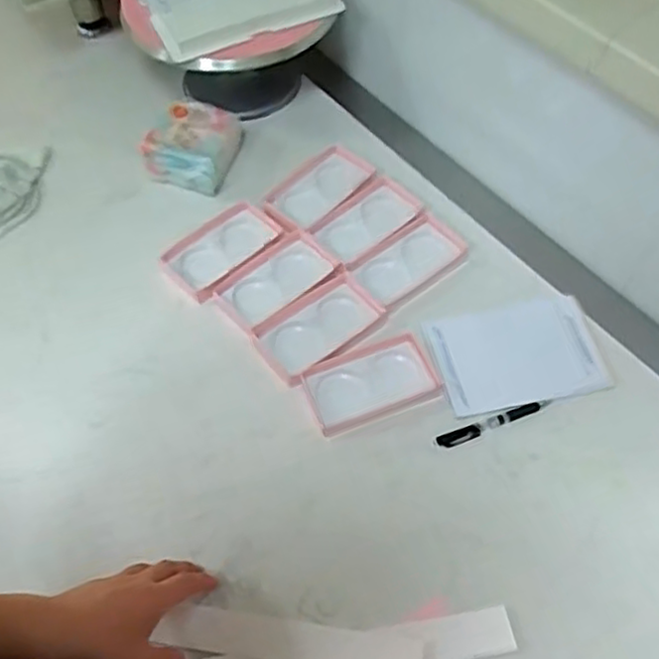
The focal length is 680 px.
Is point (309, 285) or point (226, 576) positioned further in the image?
point (309, 285)

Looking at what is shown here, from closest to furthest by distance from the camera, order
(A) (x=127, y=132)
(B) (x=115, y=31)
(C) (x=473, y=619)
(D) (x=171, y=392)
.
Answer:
1. (C) (x=473, y=619)
2. (D) (x=171, y=392)
3. (A) (x=127, y=132)
4. (B) (x=115, y=31)

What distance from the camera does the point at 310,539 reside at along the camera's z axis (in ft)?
2.241

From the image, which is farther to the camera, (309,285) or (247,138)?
(247,138)

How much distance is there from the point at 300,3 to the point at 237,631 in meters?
0.789

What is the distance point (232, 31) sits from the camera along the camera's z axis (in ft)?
2.977

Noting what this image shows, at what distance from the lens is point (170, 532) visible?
686 millimetres

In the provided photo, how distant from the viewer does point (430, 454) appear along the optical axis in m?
0.732

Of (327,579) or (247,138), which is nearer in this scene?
(327,579)

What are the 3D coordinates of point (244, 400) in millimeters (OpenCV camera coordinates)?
(-95, 81, 754)

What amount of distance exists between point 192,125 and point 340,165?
0.212m

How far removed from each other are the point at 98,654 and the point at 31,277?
23.32 inches

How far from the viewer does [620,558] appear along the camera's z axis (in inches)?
26.22

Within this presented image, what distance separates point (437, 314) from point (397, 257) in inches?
3.58

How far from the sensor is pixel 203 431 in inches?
29.10

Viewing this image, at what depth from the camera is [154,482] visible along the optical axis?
2.335 ft

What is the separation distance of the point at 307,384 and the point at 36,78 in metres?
0.695

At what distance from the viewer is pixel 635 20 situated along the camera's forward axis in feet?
2.485

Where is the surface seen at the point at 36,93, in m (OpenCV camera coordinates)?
(-0.445, -0.354, 1.058)

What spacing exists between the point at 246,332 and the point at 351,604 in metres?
0.333

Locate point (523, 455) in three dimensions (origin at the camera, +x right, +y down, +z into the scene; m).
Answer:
(0.211, 0.138, 0.732)

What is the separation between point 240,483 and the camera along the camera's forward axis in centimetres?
71.6

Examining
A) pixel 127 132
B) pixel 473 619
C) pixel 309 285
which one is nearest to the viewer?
pixel 473 619
